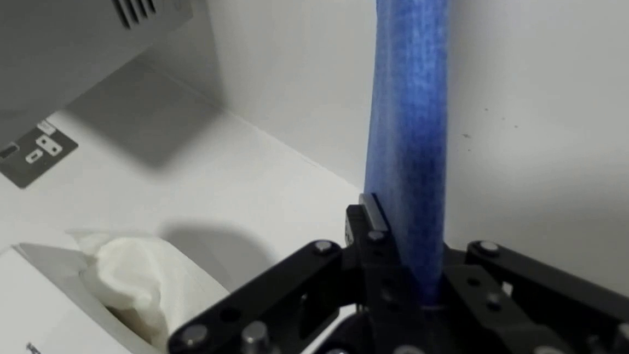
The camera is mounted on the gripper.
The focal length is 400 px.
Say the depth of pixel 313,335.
11.9cm.
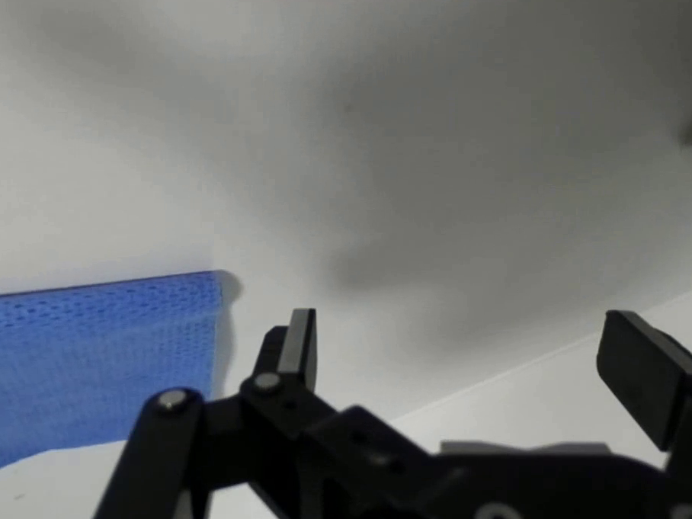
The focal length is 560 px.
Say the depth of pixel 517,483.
9.0cm.
